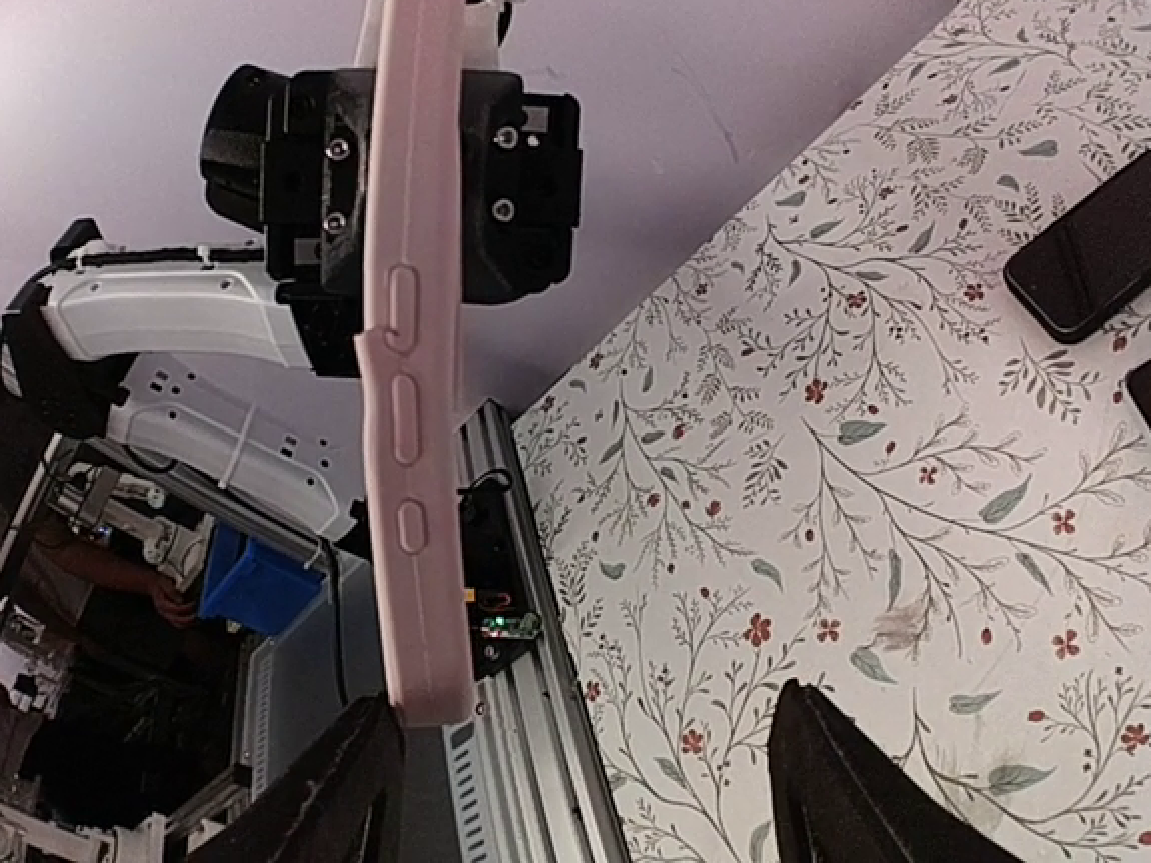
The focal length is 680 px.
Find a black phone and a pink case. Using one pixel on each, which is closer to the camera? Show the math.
Black phone: pixel (1085, 267), depth ≈ 31.6 cm
Pink case: pixel (409, 353), depth ≈ 8.7 cm
Depths: 8.7 < 31.6
Closer: pink case
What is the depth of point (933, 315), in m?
0.400
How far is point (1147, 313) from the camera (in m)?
0.285
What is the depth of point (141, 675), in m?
2.608
